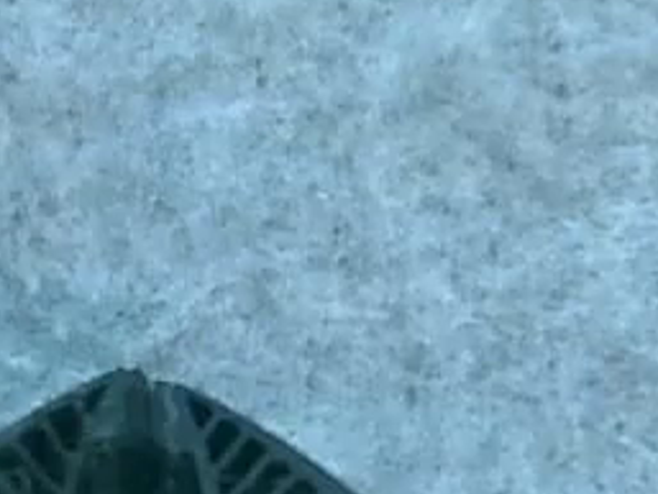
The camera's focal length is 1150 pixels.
please estimate depth for the spot at (421, 287)
Answer:
That's 141mm.
i need the depth for the spot at (416, 200)
Answer:
Approximately 143mm.
How far away from the viewer does the spot at (546, 47) sit?
Answer:
Depth: 147mm.
What's the spatial distance between the spot at (293, 308) and the spot at (546, 47)?
Answer:
approx 46mm
